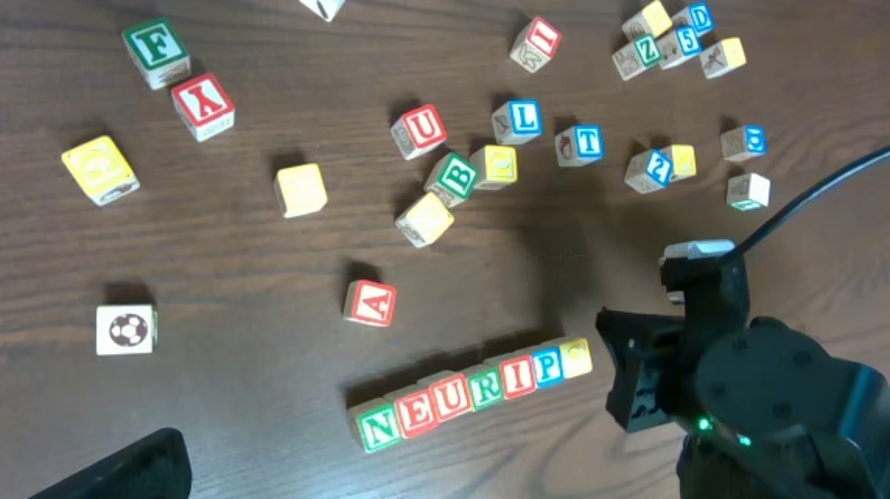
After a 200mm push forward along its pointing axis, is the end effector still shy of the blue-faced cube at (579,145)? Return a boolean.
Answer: true
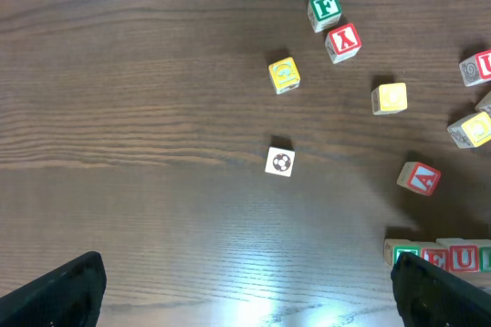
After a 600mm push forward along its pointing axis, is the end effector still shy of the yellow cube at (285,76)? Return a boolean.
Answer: false
